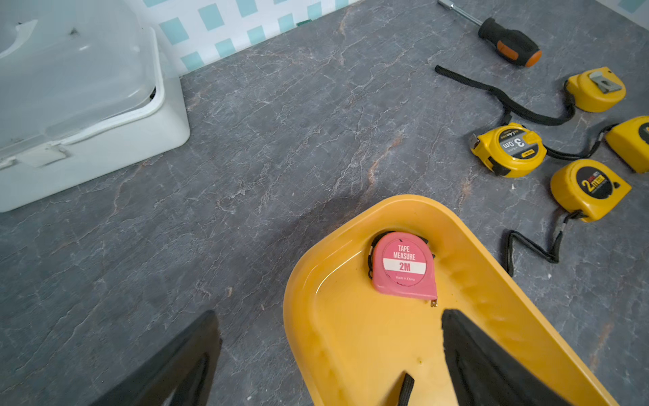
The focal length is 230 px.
[request] Across and up/down, how far is the soft black strap at x=512, y=107 from where the TCP is pointing? (in inches)
[reply] 9.7 inches right and 2.0 inches up
[request] how much distance between gripper fingers and the pink tape measure at x=400, y=261
(in inches)
[reply] 5.6 inches
[request] Would moving the gripper 25 inches in its pointing direction leave it still before the soft black strap at x=512, y=107?
[reply] No
